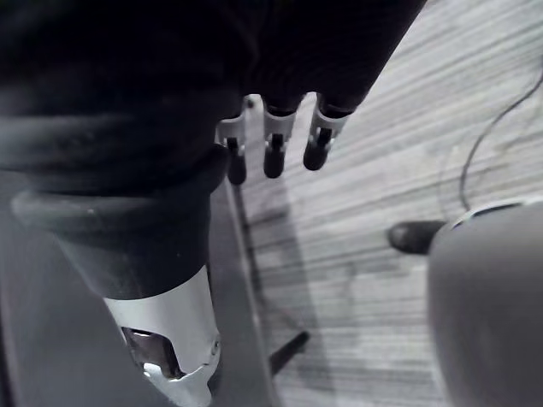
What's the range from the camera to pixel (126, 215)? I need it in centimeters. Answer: 5.0 centimeters.
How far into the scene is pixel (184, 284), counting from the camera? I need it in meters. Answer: 0.066 meters.
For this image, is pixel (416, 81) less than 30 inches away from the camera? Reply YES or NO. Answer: YES.
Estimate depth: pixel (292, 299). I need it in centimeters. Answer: 66.0 centimeters.
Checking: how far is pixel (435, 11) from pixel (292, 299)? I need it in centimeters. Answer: 69.2 centimeters.
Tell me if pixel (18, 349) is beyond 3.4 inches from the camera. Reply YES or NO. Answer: YES.
